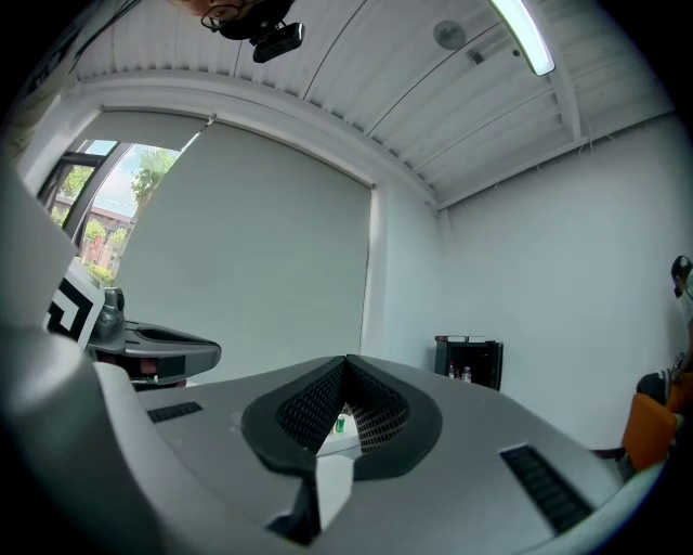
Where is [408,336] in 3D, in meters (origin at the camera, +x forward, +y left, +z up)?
(1.240, -0.506, -0.492)

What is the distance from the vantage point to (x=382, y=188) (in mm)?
1559

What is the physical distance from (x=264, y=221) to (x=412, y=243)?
4.208 feet

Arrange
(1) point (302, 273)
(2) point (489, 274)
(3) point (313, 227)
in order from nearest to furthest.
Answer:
(1) point (302, 273) < (3) point (313, 227) < (2) point (489, 274)

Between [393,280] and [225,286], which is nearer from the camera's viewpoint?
[225,286]

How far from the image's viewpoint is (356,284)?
132.9 centimetres

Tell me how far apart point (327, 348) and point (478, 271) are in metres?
1.704

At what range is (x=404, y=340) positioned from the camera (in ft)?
3.960

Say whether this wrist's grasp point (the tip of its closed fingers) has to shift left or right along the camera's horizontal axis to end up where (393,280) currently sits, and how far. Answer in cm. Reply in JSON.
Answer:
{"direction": "right", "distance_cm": 37.6}

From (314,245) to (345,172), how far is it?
2.915 ft

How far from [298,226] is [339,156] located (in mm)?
833

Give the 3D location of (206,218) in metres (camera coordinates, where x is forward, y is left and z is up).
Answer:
(0.813, 0.885, 0.364)

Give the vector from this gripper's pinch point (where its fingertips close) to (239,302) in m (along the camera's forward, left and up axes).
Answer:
(0.756, 0.625, -0.106)

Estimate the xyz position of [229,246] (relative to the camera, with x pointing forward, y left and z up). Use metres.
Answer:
(0.876, 0.725, 0.182)

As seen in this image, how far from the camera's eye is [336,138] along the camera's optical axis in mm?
1254

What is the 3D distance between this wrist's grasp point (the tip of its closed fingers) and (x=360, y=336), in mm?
1230

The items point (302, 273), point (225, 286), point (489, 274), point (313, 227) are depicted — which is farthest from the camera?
point (489, 274)

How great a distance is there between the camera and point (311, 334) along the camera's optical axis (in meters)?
1.056

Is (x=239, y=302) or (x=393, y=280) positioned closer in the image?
(x=239, y=302)

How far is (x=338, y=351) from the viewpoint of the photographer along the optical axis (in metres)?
1.130

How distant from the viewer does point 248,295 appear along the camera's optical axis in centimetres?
89.7

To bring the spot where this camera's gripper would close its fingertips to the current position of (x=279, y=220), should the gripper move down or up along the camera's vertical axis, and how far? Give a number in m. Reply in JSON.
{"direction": "up", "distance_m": 0.447}

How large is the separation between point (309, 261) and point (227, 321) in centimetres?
65.0

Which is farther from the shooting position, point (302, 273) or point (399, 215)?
point (399, 215)

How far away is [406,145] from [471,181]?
0.905 m

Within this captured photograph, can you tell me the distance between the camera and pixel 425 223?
1.739 metres

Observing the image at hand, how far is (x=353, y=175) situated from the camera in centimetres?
151.3
